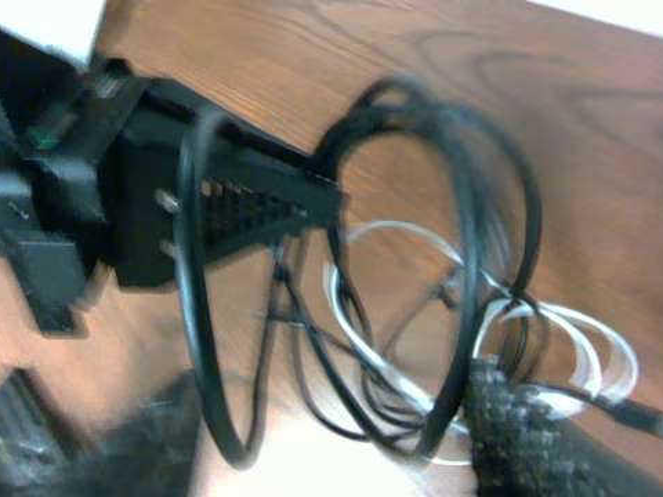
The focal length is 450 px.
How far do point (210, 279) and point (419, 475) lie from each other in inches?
12.05

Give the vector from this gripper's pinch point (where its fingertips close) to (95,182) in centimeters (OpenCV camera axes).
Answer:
(-6.3, -5.2, 2.6)

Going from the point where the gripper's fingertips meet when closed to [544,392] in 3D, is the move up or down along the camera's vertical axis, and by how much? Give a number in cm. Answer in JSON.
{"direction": "down", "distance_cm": 8.7}

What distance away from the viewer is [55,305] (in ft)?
0.46

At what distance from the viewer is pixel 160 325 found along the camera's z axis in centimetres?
52.9

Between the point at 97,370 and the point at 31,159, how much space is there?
49.3cm

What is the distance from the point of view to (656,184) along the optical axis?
16.05 inches

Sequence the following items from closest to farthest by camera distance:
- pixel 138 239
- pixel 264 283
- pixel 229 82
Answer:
pixel 138 239, pixel 264 283, pixel 229 82

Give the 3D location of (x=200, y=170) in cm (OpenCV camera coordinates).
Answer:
(-4.1, -2.5, 14.1)

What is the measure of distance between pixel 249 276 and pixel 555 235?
1.053ft

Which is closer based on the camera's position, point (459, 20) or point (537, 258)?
point (537, 258)

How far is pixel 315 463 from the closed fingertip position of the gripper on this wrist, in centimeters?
36.3

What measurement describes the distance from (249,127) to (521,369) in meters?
0.33

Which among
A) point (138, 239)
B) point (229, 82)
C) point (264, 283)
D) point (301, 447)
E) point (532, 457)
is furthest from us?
point (229, 82)

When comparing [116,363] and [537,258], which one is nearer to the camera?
[537,258]

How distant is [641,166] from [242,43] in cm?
53.8

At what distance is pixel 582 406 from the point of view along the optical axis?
0.37m

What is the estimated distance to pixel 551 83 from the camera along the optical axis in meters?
0.48

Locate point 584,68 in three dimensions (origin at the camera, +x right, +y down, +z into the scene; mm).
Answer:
(266, -189, 471)

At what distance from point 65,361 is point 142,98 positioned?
52.4cm

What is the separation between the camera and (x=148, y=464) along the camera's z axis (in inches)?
2.58

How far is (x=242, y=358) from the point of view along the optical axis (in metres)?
0.48

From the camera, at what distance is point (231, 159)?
150 mm

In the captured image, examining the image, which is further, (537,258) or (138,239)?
(537,258)

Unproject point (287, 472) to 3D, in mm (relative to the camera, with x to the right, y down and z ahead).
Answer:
(-41, 212, 423)

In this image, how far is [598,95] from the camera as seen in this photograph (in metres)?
0.46

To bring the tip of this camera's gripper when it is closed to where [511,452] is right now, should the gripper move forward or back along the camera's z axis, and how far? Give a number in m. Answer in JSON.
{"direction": "back", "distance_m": 0.026}
